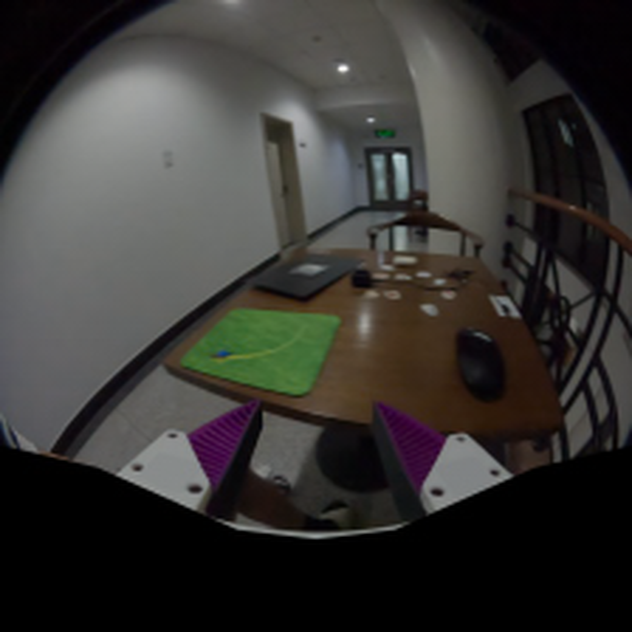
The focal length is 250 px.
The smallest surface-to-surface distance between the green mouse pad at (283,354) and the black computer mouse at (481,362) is 19.9 centimetres.
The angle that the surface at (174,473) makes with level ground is 28°.
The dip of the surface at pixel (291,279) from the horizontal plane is 1°.
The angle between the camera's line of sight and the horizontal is 31°.
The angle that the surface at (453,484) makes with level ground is 27°.
